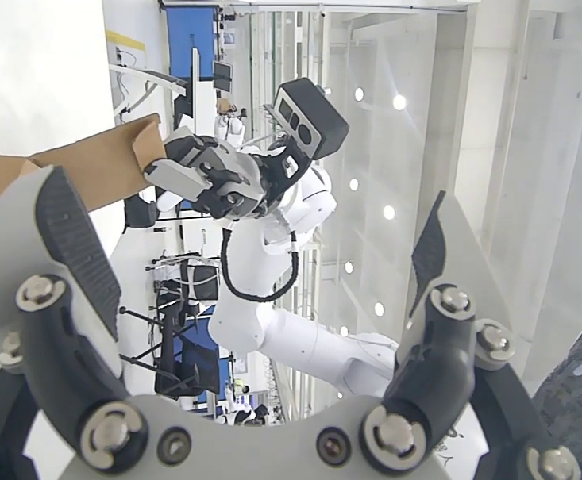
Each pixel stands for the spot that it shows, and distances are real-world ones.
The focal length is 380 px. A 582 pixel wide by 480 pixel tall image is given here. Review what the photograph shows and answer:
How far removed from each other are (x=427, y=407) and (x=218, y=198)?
26.7cm

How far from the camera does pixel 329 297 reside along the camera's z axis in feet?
23.655

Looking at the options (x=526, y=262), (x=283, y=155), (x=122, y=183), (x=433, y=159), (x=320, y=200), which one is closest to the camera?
(x=122, y=183)

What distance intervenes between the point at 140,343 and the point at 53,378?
385.4 centimetres

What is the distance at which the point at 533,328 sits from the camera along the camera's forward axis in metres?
4.789

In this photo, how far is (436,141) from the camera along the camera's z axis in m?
5.123

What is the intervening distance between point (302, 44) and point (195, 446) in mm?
6555

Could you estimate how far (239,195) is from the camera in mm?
316

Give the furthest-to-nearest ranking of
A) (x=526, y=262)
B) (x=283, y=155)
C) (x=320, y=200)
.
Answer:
(x=526, y=262), (x=320, y=200), (x=283, y=155)

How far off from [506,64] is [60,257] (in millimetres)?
5234

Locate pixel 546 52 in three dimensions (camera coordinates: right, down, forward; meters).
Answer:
(2.792, -2.018, 3.993)

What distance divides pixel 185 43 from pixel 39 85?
523.2 cm

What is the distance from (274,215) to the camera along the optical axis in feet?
1.391

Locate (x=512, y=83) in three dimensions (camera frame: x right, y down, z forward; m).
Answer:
(2.533, -1.773, 4.263)

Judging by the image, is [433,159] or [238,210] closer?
[238,210]

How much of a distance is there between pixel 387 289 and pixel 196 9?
5180 millimetres

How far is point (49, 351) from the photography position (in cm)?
6.6

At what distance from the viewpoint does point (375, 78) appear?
5.656m

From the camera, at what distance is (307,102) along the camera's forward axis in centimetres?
30.5

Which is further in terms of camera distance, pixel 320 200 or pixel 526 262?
pixel 526 262

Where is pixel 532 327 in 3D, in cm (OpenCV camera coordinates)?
(280.8, 101.1, 478.7)

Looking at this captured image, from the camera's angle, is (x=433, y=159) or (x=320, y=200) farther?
(x=433, y=159)

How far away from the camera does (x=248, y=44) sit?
5.750 meters
